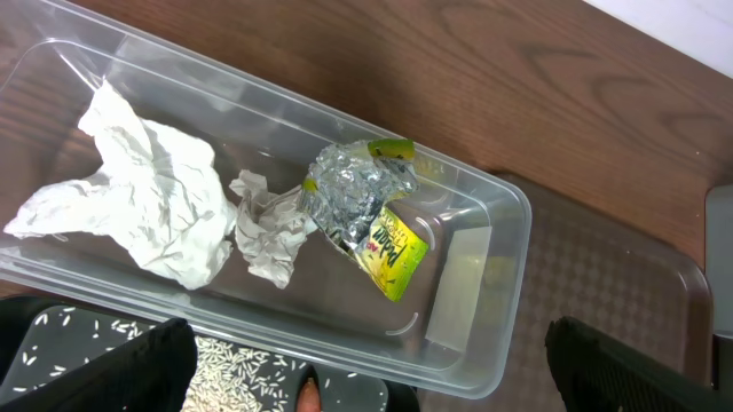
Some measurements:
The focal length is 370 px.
- Camera-to-yellow-green snack wrapper at (391,248) range? Report lengths in metres.
- 0.296 meters
- What's the camera depth reading for the point at (282,224)? Report lengths in metres.
- 0.248 meters
- Along the viewing direction, how far away is the point at (91,30)? Report lengths in metres.
- 0.197 meters
- What distance is the point at (217,207) from the camera at? Report lengths in metres.
- 0.248 meters
- In this picture, how far from the camera is the point at (207,64)? Report lengths in metres.
- 0.200 meters
